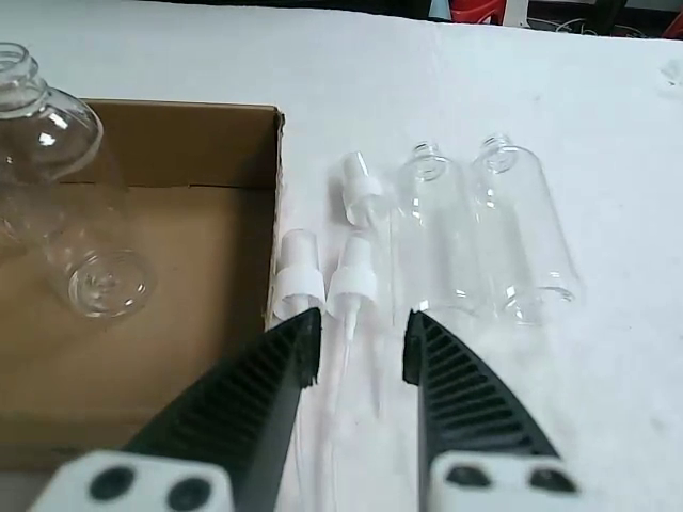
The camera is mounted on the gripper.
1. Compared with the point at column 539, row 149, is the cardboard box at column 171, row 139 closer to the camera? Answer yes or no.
yes
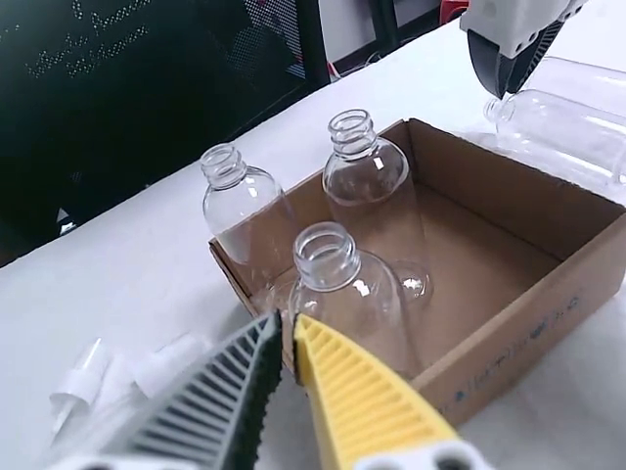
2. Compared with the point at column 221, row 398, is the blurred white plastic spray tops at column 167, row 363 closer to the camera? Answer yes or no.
no
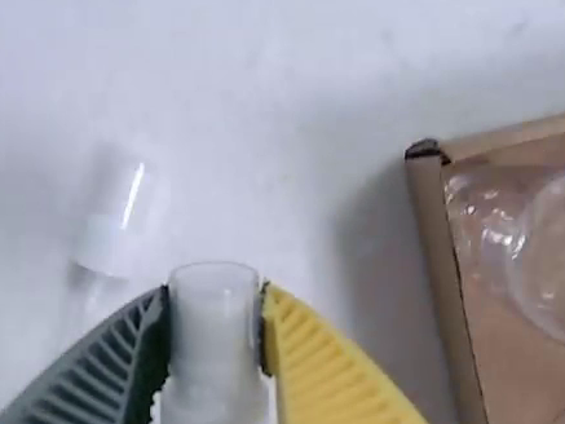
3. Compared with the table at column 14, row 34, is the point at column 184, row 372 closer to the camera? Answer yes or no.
yes
